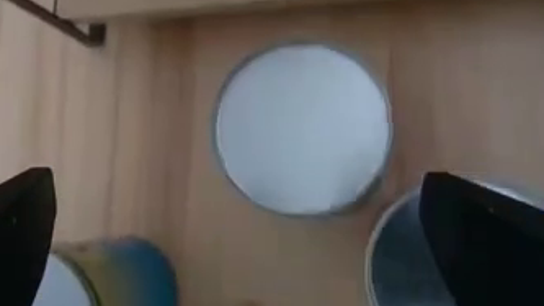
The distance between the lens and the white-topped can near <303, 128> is 0.20 m.
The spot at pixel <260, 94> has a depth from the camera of 0.20 m.
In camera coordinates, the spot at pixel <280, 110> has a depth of 0.20 m.
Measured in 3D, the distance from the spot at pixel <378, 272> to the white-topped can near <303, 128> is 0.06 m.
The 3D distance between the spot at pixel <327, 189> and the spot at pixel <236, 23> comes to 0.15 m.
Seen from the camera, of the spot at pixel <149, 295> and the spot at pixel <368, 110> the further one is the spot at pixel <149, 295>.
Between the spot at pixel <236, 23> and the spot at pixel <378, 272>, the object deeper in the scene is the spot at pixel <236, 23>.
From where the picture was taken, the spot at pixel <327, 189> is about 0.19 m away.
